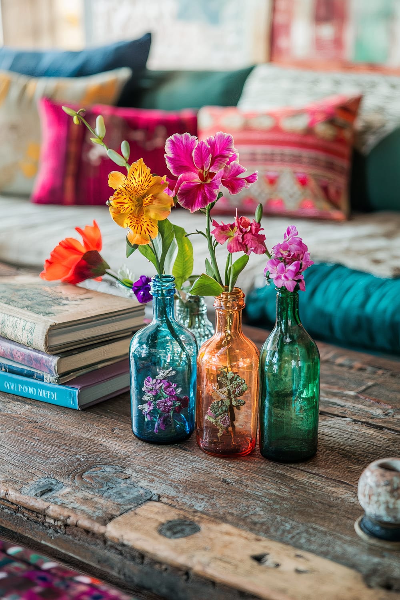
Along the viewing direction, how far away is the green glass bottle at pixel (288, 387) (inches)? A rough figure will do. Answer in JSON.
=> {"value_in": 42}
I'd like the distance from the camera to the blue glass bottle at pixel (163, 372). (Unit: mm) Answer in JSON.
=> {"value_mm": 1133}
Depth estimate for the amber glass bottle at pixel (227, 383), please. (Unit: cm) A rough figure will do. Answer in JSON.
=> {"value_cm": 109}
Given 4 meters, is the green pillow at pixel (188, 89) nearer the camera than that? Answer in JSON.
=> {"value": true}
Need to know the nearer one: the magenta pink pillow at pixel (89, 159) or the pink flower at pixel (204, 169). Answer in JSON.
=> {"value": "pink flower"}
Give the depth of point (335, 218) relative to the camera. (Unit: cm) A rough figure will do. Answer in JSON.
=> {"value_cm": 228}
